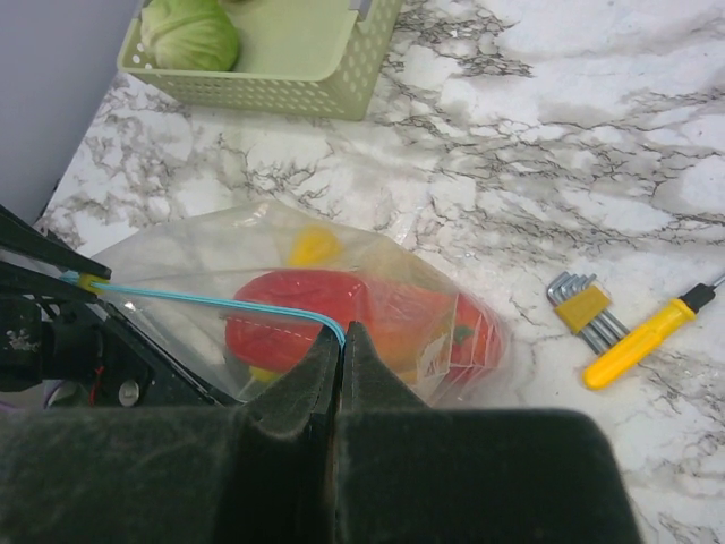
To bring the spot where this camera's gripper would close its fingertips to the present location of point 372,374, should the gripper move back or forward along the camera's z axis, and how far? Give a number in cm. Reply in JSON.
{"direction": "back", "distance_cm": 5.1}

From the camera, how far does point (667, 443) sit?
0.946 feet

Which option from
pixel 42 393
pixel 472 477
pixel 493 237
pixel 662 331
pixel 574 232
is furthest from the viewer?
pixel 42 393

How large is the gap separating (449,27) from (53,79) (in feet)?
1.805

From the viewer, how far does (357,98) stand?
1.352 ft

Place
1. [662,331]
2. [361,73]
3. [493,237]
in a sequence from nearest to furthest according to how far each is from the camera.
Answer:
[662,331]
[493,237]
[361,73]

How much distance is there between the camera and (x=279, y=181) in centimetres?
46.4

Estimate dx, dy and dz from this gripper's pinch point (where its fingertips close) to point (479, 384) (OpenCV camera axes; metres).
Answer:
(0.094, 0.066, 0.194)

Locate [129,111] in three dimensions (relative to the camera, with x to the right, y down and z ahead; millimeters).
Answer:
(-318, -220, 595)

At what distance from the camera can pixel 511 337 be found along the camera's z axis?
0.341 metres

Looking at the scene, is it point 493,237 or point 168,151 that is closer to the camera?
point 493,237

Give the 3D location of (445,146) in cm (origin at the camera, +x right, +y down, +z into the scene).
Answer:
(7.2, -11.4, 39.6)

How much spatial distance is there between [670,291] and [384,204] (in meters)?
0.232

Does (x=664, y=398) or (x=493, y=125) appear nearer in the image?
(x=664, y=398)

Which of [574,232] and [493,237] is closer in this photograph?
[574,232]

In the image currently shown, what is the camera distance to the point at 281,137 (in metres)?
0.475

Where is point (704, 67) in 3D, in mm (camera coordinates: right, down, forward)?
(250, -153, 325)

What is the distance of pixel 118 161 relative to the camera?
0.582 metres

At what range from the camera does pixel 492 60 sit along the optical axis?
39.5 centimetres

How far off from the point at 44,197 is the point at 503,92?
67.0 centimetres

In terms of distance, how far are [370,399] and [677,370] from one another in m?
0.298

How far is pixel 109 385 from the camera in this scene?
501mm

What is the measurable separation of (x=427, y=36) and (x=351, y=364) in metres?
0.413

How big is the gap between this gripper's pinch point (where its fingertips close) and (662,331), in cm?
24.5

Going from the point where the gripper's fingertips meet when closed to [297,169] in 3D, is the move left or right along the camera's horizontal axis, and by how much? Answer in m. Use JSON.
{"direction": "left", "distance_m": 0.064}

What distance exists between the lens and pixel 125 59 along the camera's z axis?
19.13 inches

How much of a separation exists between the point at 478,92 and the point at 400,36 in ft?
0.359
